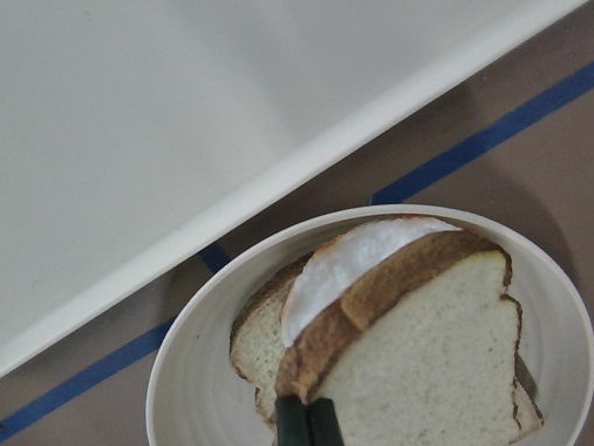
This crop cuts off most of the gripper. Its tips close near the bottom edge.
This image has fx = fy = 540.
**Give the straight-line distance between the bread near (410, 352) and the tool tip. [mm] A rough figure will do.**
44 millimeters

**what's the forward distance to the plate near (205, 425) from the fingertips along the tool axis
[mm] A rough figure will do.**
96 millimeters

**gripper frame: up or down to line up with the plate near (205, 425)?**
down

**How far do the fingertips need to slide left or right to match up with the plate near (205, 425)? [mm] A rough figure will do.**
40 millimeters left

